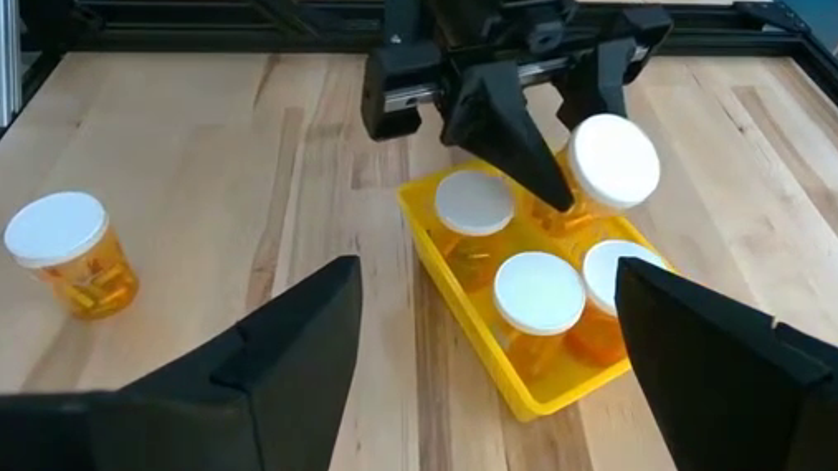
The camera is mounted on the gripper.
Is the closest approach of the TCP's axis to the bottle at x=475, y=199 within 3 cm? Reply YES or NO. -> NO.
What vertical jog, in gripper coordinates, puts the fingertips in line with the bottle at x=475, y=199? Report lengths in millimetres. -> The gripper's vertical error to the bottle at x=475, y=199, expressed in its own frame, is 57 mm down.
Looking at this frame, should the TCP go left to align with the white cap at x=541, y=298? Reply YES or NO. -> NO.
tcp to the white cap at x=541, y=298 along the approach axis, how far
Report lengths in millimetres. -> About 125 mm, forward only.
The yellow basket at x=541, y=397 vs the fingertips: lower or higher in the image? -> In the image, the yellow basket at x=541, y=397 appears lower than the fingertips.
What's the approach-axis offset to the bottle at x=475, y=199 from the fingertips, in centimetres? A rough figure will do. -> Something like 18 cm.
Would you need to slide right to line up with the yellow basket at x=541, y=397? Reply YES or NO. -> YES.
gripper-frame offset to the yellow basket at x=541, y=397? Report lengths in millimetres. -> Go 36 mm to the right, 138 mm down and 116 mm forward.
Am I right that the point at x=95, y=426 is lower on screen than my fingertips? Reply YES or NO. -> YES.
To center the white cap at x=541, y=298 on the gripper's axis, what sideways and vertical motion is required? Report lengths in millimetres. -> Aligning the claw with the white cap at x=541, y=298 in gripper coordinates takes 34 mm to the right and 86 mm down.
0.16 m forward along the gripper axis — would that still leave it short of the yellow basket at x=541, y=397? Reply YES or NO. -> NO.
